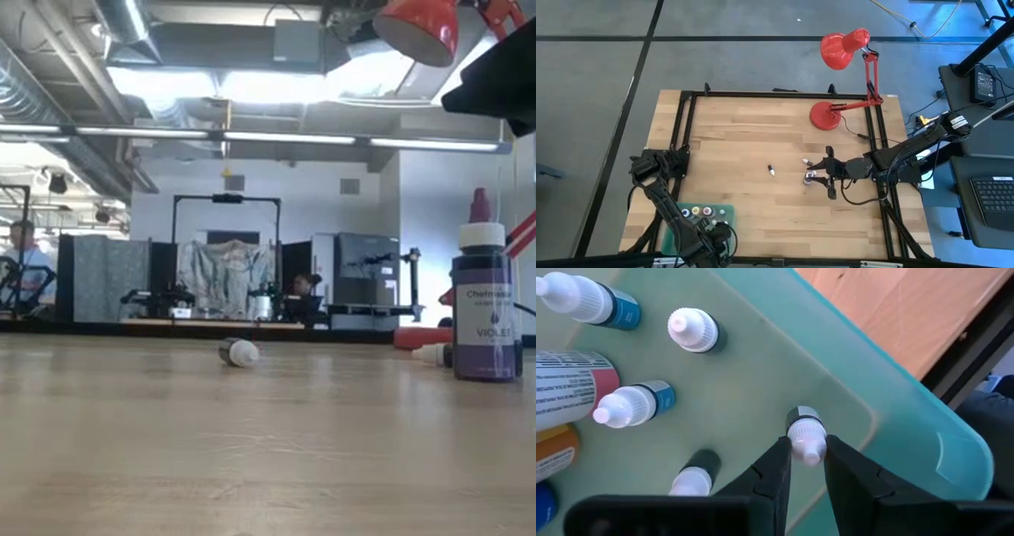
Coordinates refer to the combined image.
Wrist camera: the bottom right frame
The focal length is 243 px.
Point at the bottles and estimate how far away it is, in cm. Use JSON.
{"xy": [692, 329], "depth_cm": 9.0}
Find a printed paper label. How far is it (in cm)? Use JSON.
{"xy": [569, 383], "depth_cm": 9.9}
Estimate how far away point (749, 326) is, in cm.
13.2
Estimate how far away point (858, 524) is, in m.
0.064
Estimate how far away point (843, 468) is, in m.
0.075
